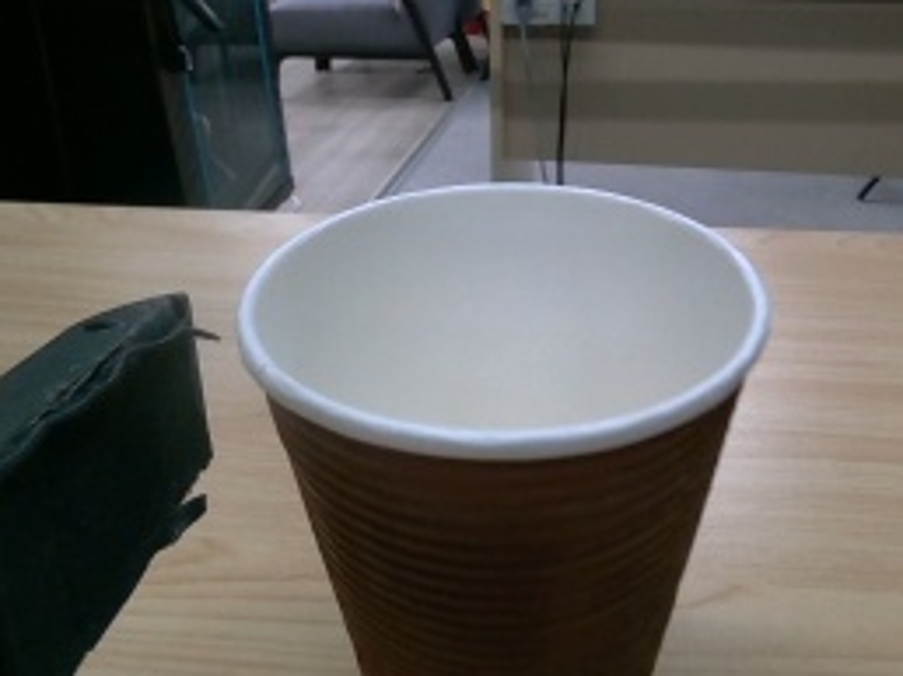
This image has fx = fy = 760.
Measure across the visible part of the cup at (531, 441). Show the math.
Physical span ≈ 6.5 cm
Edge pixels: (281, 441), (722, 441)
Span in pixels = 722 - 281 = 441 px
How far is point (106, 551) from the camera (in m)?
0.07
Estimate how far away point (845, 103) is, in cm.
138.2
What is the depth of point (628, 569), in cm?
11.4
